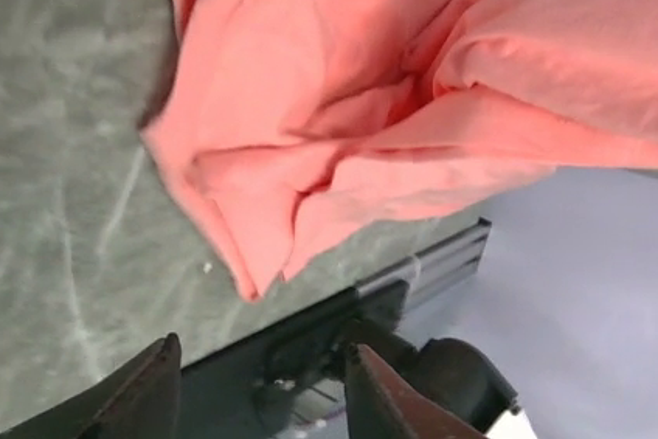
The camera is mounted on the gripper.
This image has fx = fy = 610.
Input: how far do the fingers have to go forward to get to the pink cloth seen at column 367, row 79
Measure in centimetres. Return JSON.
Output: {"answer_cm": 26.5}
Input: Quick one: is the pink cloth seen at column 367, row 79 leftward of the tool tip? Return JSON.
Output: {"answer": false}
